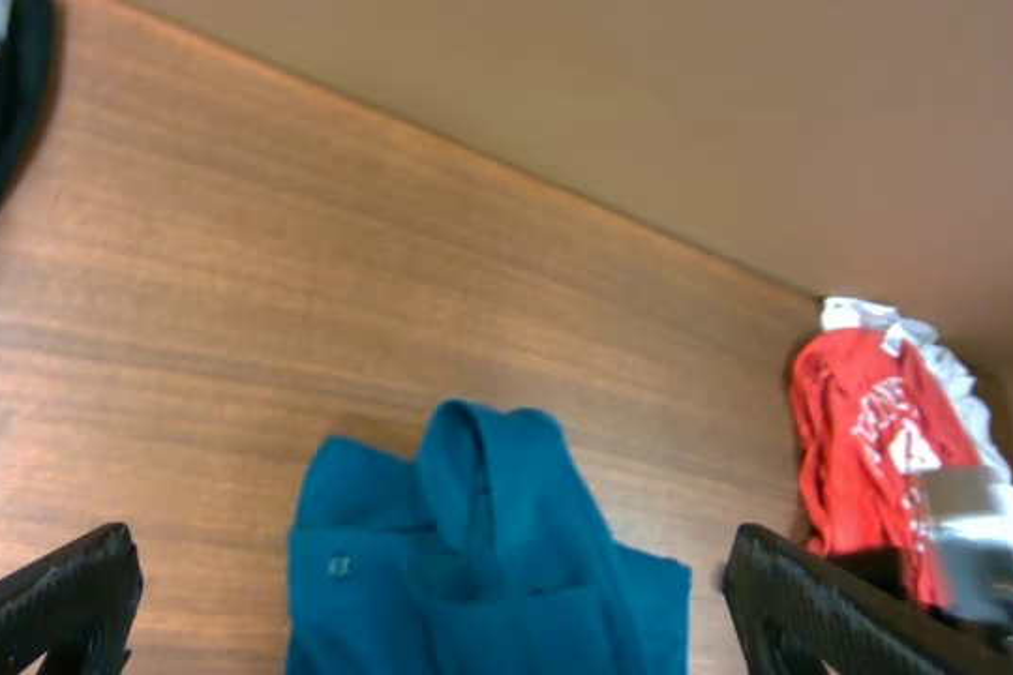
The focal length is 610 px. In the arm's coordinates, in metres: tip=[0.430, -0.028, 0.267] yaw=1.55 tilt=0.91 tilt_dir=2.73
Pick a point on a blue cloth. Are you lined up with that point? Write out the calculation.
Blue cloth: pixel (464, 572)
Spot straight below the gripper: (206, 562)
Gap right in the picture ≈ 0.138 m
Gap up in the picture ≈ -0.003 m
Picture right, in the arm's axes = (cos(yaw), sin(yaw)) = (cos(1.55), sin(1.55)) = (0.021, 1.000)
Picture up, in the arm's axes = (-sin(yaw), cos(yaw)) = (-1.000, 0.021)
Move = gap right × picture right + gap up × picture up = 0.138 × (0.021, 1.000) + (-0.003) × (-1.000, 0.021) = (0.006, 0.138) m
New position = tip + move = (0.430, -0.028) + (0.006, 0.138) = (0.436, 0.110) m
Distance to move = √(0.006² + 0.138²) = 0.138 m
Lined up (within 0.02 m)? 0.138 ≥ 0.02, so no
